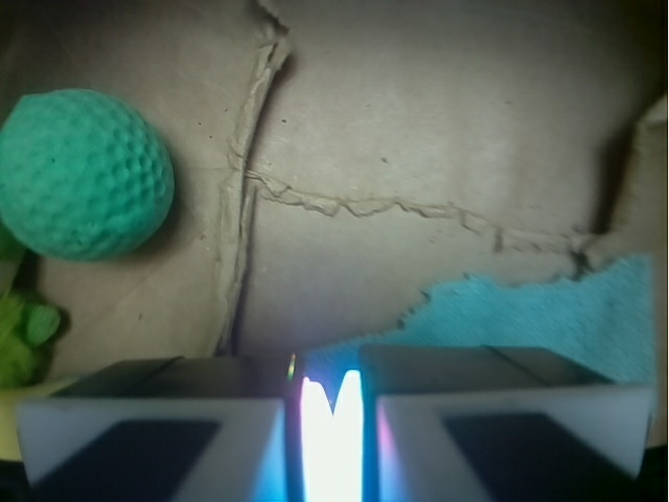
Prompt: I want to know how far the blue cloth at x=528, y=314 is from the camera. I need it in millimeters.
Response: 114

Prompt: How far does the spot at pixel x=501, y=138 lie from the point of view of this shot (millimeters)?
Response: 112

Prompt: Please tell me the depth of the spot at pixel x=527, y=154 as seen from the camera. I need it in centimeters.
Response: 11.2

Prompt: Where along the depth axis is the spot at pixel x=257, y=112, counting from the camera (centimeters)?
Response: 11.4

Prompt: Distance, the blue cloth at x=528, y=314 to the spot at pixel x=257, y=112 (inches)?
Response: 4.5

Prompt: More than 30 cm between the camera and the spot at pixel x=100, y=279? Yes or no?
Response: No

